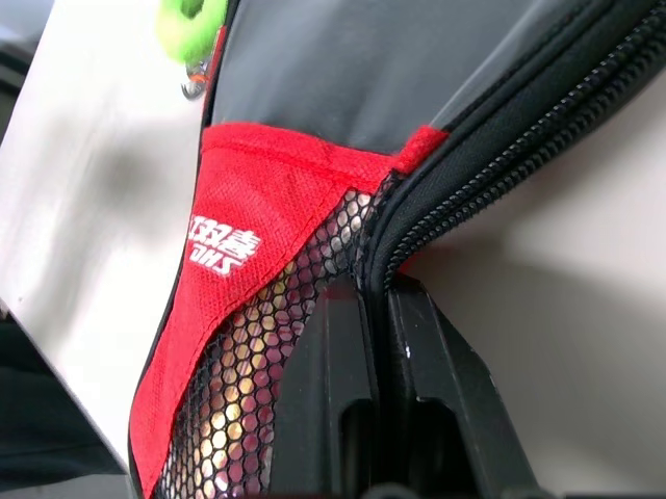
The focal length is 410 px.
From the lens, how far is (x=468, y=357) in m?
0.067

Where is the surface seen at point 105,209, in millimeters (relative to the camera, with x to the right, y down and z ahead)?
(-143, -26, 262)

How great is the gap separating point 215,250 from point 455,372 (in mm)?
75

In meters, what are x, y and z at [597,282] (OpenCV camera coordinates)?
(0.057, 0.007, 0.086)

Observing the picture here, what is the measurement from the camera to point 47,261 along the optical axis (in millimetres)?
306

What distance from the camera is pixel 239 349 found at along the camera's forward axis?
0.099 meters

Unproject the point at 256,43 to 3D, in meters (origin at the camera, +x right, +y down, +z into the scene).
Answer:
(-0.025, -0.073, 0.144)

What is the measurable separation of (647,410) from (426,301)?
4.9 centimetres

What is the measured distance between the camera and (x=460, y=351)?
6.8 cm

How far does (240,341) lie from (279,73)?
0.277 feet

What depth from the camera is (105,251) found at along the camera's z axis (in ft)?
0.816

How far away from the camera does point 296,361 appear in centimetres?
6.8

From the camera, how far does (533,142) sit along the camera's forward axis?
6.9 cm

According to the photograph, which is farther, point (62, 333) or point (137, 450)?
point (62, 333)

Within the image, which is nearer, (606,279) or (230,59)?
(606,279)

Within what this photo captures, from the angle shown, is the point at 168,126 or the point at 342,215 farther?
the point at 168,126

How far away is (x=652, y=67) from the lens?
6.4 centimetres

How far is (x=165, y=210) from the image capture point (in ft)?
0.701

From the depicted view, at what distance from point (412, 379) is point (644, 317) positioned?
0.178 ft

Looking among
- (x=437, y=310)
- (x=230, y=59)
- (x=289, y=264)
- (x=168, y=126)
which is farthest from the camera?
(x=168, y=126)

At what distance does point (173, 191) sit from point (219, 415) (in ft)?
0.483

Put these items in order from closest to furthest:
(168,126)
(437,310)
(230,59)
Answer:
1. (437,310)
2. (230,59)
3. (168,126)

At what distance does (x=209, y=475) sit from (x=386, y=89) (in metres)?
0.104
